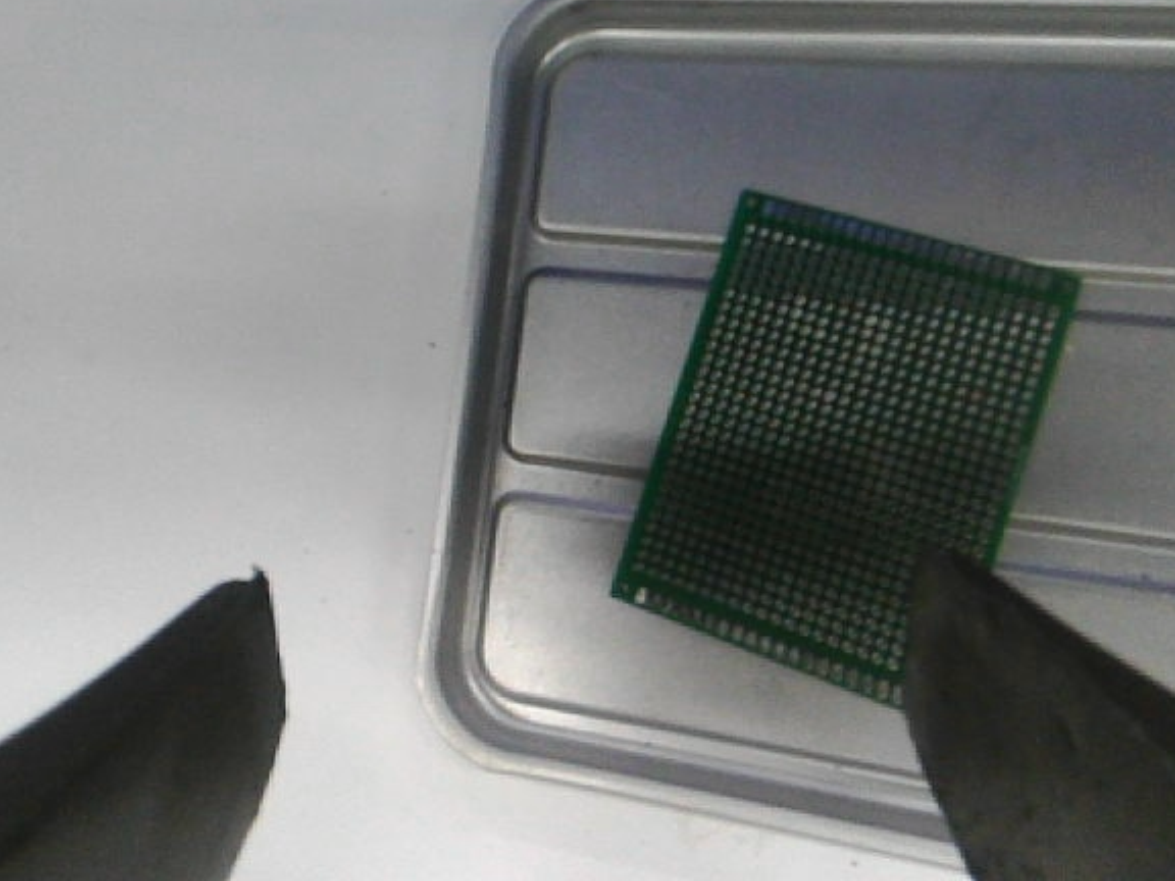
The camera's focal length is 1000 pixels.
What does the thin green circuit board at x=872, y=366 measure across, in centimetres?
6.0 centimetres
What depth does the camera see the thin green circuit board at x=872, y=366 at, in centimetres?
18.1 centimetres
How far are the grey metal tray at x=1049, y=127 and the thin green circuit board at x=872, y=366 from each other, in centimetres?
5.3 centimetres
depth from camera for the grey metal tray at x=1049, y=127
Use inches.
7.1 inches
